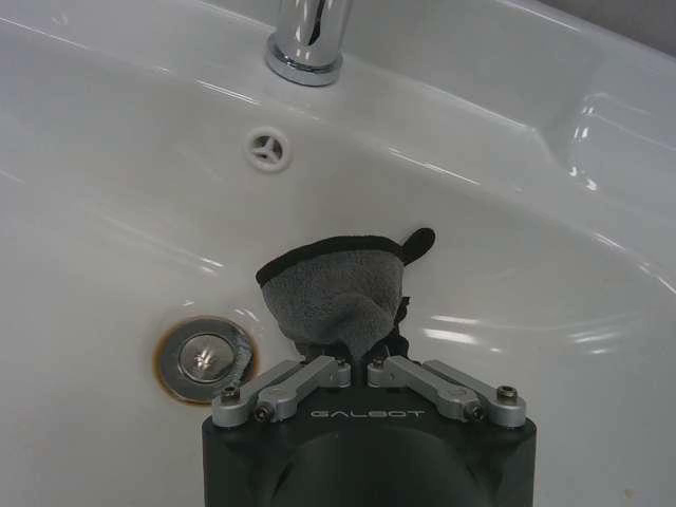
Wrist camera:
Let me check the distance from the dark grey towel at (335, 294) to the chrome tap at (310, 38). Give it in m. 0.153 metres.
Is the round drain at (204, 357) set back farther from the camera than the dark grey towel at (335, 294)? Yep.
How far into the scene is point (402, 202), counting from the camera, in m? 0.251 metres.
I want to know how far the chrome tap at (310, 38) is from the camera. Give it in m. 0.239 metres.
